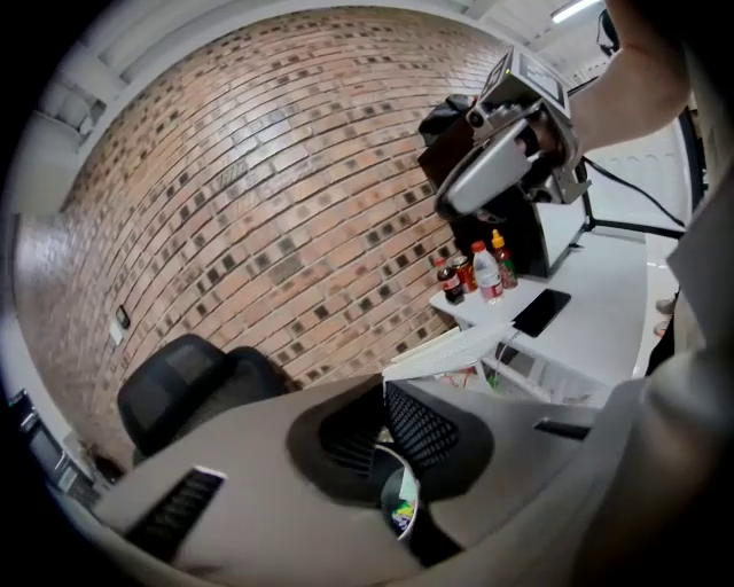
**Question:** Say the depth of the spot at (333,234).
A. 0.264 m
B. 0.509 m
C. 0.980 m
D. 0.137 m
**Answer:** B

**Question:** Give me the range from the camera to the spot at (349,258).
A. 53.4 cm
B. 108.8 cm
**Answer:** A

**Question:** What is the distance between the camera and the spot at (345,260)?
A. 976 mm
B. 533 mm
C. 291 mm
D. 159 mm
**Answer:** B

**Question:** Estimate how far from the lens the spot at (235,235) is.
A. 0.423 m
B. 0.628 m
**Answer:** A

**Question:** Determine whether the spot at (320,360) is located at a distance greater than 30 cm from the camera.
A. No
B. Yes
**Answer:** B

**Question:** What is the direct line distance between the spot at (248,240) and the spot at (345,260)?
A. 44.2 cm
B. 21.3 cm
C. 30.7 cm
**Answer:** C

